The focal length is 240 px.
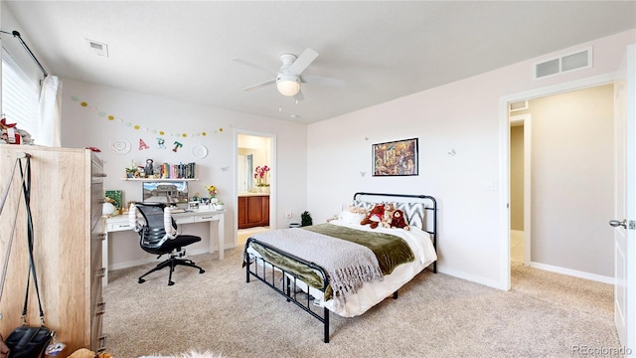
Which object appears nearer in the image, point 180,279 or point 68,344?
point 68,344

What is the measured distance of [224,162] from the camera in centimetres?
441

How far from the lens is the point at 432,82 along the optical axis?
3.24 metres

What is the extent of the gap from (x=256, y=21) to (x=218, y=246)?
141 inches

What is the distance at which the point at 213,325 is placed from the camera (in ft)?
7.07

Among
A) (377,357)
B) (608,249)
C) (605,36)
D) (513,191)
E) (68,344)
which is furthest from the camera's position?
(513,191)

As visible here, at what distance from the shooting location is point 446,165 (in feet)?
11.0

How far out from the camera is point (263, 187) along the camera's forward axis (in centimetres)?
680

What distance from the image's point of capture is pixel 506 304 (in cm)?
249

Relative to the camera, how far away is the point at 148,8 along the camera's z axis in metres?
1.84

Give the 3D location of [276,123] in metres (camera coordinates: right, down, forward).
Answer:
(-0.87, -1.16, 5.12)

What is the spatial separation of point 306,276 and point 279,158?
134 inches

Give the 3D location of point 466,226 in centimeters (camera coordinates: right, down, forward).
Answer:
(193, 61, 317)

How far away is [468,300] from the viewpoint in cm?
257

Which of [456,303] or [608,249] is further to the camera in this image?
[608,249]

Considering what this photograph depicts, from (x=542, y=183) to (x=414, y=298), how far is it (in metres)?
2.68

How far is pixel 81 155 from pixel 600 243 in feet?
16.6

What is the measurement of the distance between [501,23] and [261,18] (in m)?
1.97

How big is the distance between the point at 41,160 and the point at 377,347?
228 centimetres

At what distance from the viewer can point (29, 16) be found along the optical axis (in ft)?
6.25

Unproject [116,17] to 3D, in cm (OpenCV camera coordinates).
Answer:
(-159, -128, 193)

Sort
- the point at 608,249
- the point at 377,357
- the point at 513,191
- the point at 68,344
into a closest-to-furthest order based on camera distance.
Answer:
the point at 68,344 → the point at 377,357 → the point at 608,249 → the point at 513,191
